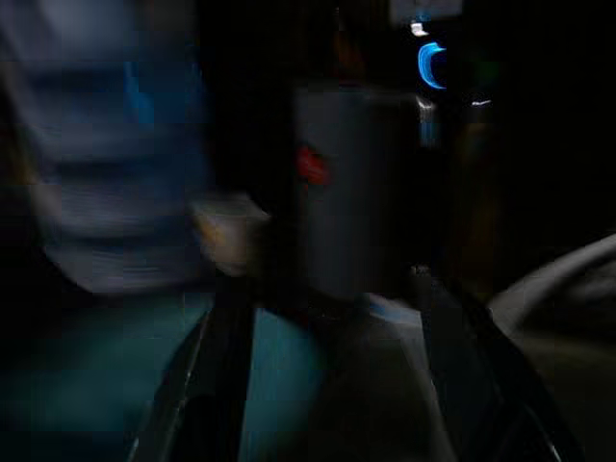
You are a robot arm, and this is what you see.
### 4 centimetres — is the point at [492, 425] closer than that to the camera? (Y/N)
N.

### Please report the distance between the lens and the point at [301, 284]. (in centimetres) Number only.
50.2

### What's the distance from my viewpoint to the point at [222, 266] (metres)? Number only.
0.535

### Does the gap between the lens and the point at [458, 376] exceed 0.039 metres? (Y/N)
Y.

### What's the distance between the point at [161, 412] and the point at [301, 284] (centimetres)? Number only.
44.1

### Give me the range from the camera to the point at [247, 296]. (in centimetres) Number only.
9.2

